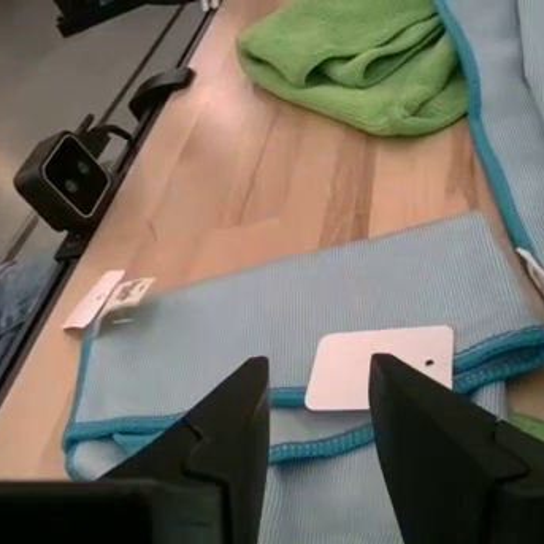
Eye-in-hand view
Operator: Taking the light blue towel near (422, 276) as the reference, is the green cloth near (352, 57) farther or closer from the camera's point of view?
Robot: farther
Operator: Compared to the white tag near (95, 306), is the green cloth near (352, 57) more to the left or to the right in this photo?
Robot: right
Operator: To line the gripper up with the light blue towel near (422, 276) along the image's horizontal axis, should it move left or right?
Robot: right
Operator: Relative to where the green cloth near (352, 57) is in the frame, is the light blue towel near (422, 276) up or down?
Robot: down
